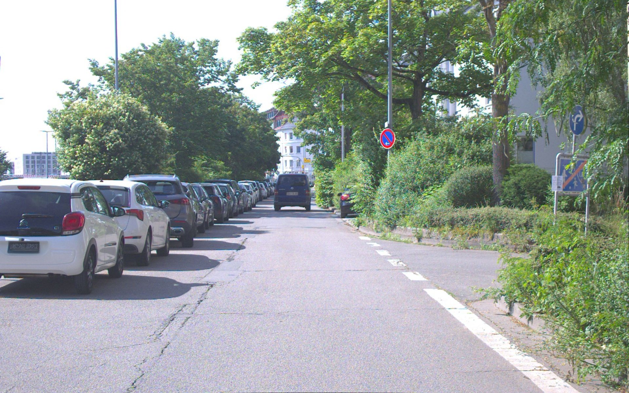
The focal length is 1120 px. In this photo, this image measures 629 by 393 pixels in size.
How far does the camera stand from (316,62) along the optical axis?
35.1 meters

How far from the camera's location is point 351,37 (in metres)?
39.2

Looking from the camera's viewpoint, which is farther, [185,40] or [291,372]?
[185,40]

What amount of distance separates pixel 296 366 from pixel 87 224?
19.0 feet

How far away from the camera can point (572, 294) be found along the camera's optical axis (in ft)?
34.3

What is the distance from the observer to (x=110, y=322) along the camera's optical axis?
1194 centimetres

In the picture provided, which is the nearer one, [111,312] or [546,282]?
[546,282]

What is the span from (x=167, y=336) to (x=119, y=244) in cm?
517

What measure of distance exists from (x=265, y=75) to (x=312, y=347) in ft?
91.0

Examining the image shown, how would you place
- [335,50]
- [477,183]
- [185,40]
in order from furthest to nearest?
1. [185,40]
2. [335,50]
3. [477,183]

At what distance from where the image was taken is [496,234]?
2518cm

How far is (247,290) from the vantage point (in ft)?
50.9

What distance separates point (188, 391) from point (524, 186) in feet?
63.1

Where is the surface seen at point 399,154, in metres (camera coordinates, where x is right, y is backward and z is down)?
(2.60, -33.55, -1.12)

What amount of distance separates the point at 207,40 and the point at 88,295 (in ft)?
126

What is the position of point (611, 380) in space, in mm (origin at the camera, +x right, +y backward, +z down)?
(2273, -8544, 1419)

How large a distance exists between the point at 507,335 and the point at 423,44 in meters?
27.4

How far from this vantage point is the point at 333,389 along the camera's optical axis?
8.16m

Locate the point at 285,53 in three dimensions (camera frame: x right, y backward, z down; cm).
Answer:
(-86, -3589, -441)

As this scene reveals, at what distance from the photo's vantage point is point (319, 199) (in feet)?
188

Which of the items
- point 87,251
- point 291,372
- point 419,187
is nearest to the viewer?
point 291,372

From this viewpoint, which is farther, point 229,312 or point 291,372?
point 229,312

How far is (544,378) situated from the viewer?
8569mm
